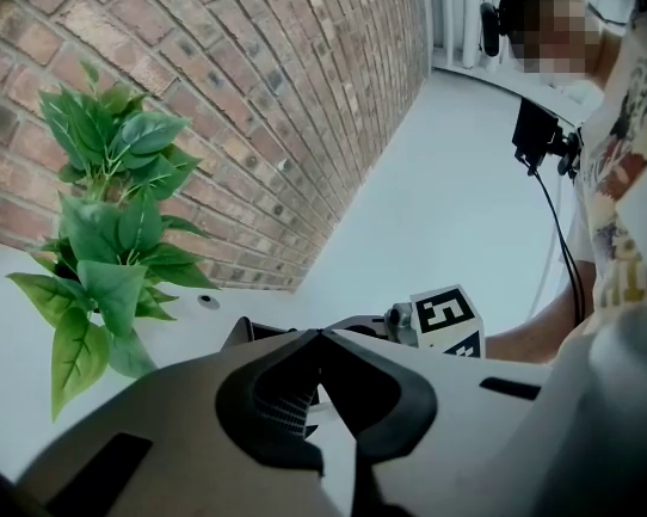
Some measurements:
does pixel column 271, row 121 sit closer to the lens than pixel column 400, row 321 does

No

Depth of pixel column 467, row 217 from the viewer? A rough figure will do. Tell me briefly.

It's 0.72 m away.

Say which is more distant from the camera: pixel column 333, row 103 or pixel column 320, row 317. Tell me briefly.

Pixel column 320, row 317 is the more distant one.

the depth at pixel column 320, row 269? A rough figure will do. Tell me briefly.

Depth: 0.93 m.

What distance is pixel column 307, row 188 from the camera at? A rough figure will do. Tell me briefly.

I'd estimate 0.58 m.

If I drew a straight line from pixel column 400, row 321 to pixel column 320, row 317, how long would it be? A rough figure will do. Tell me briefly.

Just about 0.73 m.

